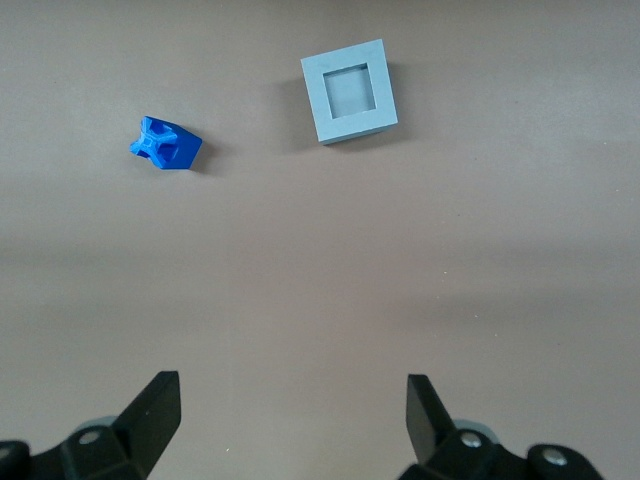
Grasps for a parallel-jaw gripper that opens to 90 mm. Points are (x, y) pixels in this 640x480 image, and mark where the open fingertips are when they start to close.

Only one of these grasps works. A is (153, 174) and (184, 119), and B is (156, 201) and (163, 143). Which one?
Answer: A

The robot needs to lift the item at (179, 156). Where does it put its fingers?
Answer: [[153, 178], [167, 107]]

